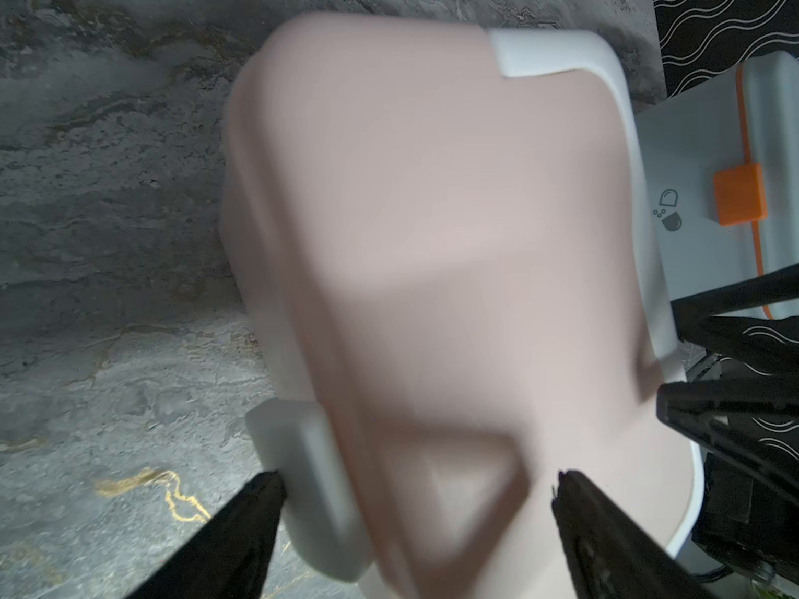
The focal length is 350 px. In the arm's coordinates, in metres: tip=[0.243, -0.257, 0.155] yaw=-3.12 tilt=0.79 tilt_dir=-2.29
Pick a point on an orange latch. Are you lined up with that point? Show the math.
Orange latch: at (741, 196)
Spot straight below the gripper: (422, 494)
Gap right in the image ≈ 0.340 m
Gap up in the image ≈ 0.147 m
Image right, in the arm's axes = (cos(yaw), sin(yaw)) = (cos(-3.12), sin(-3.12)) = (-1.000, -0.022)
Image up, in the arm's axes = (-sin(yaw), cos(yaw)) = (0.022, -1.000)
Move = gap right * image right + gap up * image up = 0.340 * (-1.000, -0.022) + 0.147 * (0.022, -1.000) = (-0.337, -0.154) m
Target = tip + move = (0.243, -0.257) + (-0.337, -0.154) = (-0.094, -0.411) m
Length of the move = sqrt((-0.337)^2 + (-0.154)^2) = 0.371 m
Lined up (within 0.02 m)? 0.371 >= 0.02, so no
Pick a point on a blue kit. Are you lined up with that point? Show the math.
Blue kit: at (698, 162)
Spot straight below the gripper: (422, 494)
Gap right in the image ≈ 0.342 m
Gap up in the image ≈ 0.188 m
Image right, in the arm's axes = (cos(yaw), sin(yaw)) = (cos(-3.12), sin(-3.12)) = (-1.000, -0.022)
Image up, in the arm's axes = (-sin(yaw), cos(yaw)) = (0.022, -1.000)
Move = gap right * image right + gap up * image up = 0.342 * (-1.000, -0.022) + 0.188 * (0.022, -1.000) = (-0.338, -0.196) m
Target = tip + move = (0.243, -0.257) + (-0.338, -0.196) = (-0.095, -0.453) m
Length of the move = sqrt((-0.338)^2 + (-0.196)^2) = 0.391 m
Lined up (within 0.02 m)? 0.391 >= 0.02, so no
